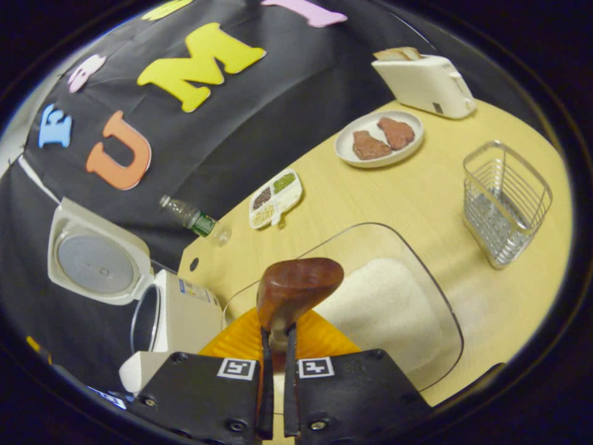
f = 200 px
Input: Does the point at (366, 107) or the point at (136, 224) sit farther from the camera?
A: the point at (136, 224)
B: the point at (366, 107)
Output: A
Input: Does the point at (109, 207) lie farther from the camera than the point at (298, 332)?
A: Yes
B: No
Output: A
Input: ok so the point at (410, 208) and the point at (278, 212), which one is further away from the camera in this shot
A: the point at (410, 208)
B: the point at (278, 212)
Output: B
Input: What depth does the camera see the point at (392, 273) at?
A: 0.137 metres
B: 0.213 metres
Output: B
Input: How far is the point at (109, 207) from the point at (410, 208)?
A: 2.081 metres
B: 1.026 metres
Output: B
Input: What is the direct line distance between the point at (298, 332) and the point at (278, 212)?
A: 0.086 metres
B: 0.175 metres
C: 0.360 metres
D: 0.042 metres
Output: C
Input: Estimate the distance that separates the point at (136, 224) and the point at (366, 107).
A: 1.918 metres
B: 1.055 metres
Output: B
